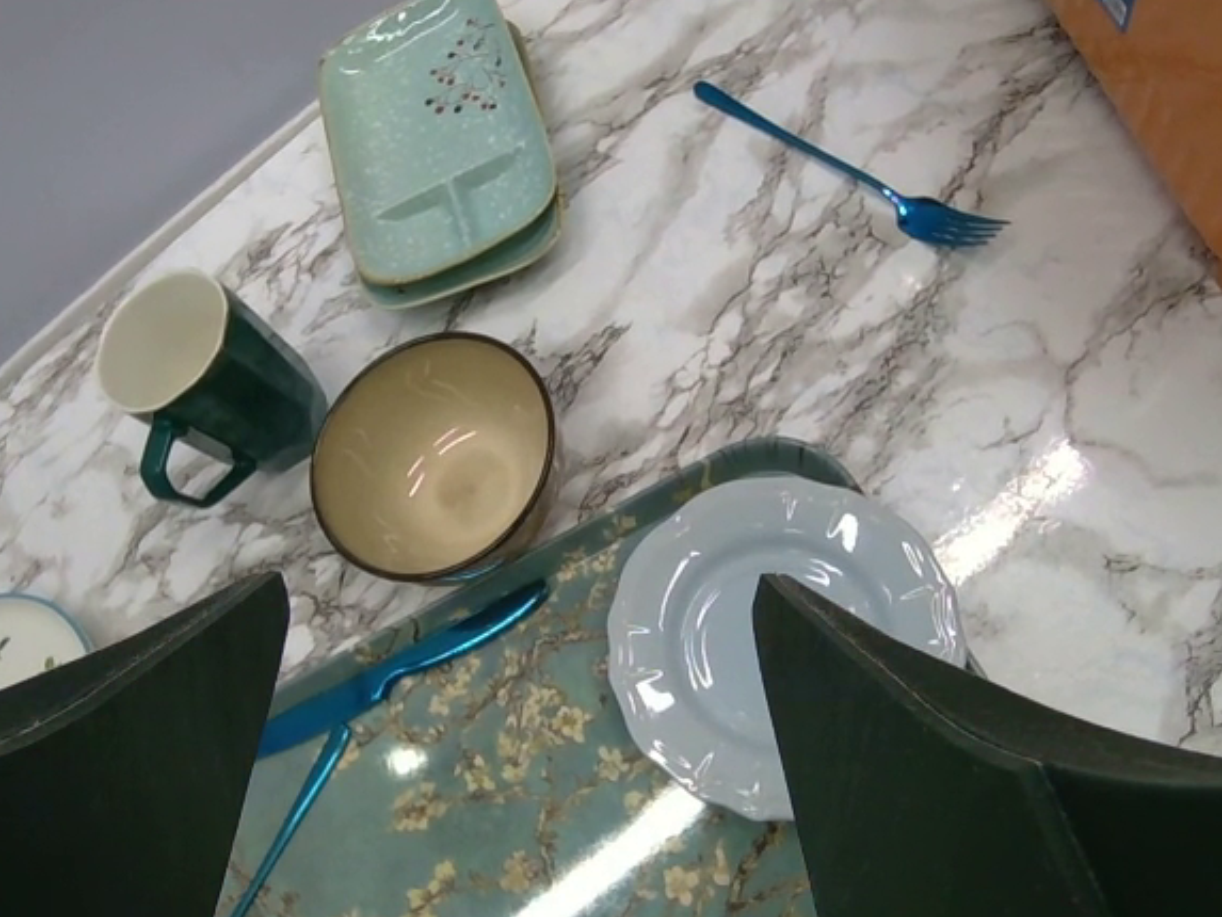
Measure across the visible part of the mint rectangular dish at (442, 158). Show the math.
Physical size ≈ 13.6 cm
Opposite edges: (334, 166), (534, 99)
Apparent size = sqrt((534 - 334)^2 + (166 - 99)^2) = 211 px
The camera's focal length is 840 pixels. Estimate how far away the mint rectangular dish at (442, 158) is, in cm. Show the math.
Distance = focal length * physical size / apparent size = 840 * 13.6 / 211 = 54.1 cm
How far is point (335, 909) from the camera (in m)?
0.397
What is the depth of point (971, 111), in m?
0.448
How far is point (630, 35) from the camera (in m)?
0.552
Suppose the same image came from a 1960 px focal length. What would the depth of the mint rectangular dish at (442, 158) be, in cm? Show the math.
Distance = focal length * physical size / apparent size = 1960 * 13.6 / 211 = 126.3 cm
